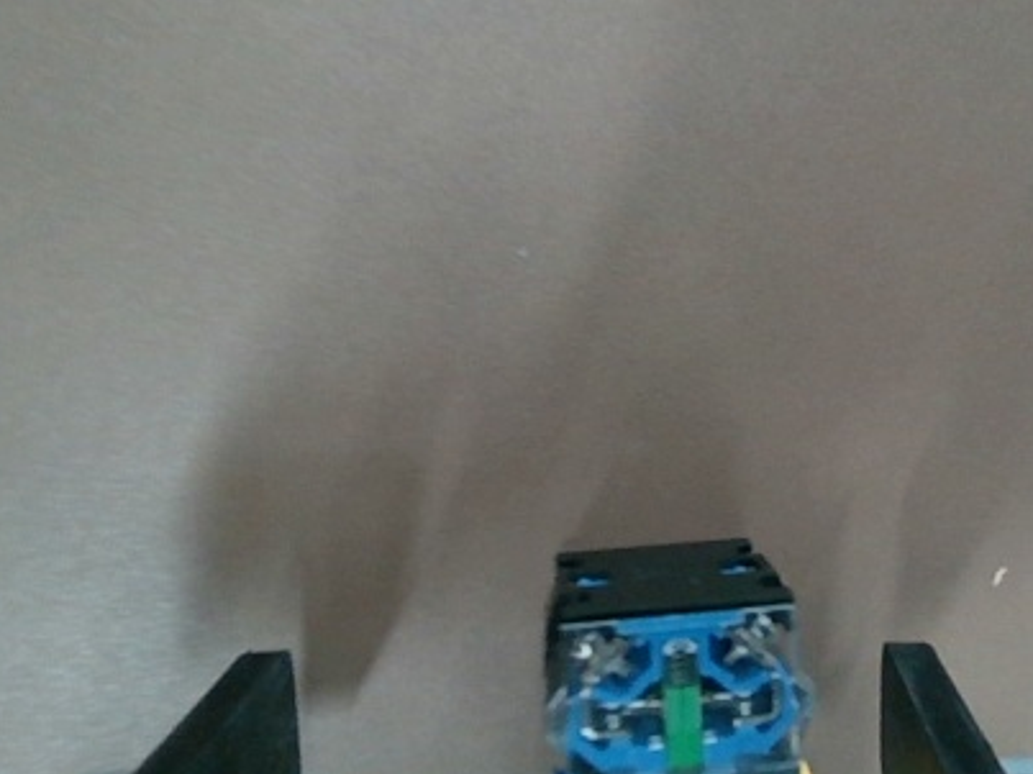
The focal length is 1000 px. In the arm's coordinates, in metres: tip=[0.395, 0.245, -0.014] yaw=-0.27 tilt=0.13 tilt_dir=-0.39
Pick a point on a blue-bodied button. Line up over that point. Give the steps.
Blue-bodied button: pixel (680, 721)
Spot straight below the gripper: (594, 671)
Gap right in the picture ≈ 0.011 m
Gap up in the picture ≈ 0.006 m, after correcting for the viewing angle (in raw pixels, the point is below the landing spot)
Picture right, in the arm's axes = (cos(yaw), sin(yaw)) = (cos(-0.27), sin(-0.27)) = (0.964, -0.267)
Picture up, in the arm's axes = (-sin(yaw), cos(yaw)) = (0.267, 0.964)
Move = gap right × picture right + gap up × picture up = 0.011 × (0.964, -0.267) + 0.006 × (0.267, 0.964) = (0.012, 0.003) m
Target = tip + move = (0.395, 0.245) + (0.012, 0.003) = (0.407, 0.248) m
Distance to move = √(0.012² + 0.003²) = 0.012 m
Already lined up (within 0.02 m)? 0.012 < 0.02, so yes
